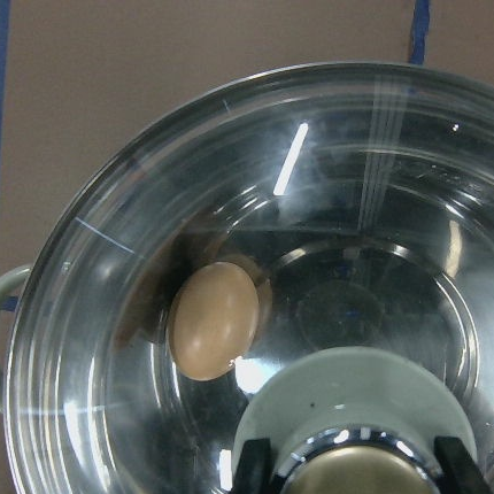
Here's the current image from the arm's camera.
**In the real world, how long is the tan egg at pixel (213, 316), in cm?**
6 centimeters

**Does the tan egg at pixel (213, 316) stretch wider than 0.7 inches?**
yep

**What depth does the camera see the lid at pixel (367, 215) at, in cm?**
26 centimeters

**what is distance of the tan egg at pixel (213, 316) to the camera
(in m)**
0.25 meters

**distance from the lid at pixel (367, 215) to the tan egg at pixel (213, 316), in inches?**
4 inches

